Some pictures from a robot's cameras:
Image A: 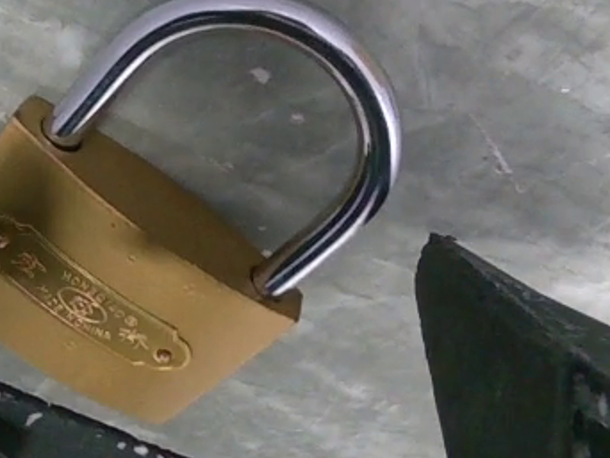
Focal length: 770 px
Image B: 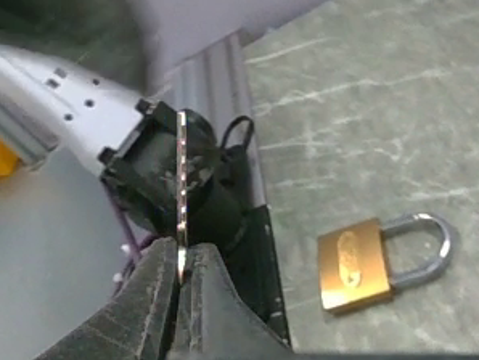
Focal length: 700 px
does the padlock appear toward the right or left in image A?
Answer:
left
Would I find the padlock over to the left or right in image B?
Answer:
right
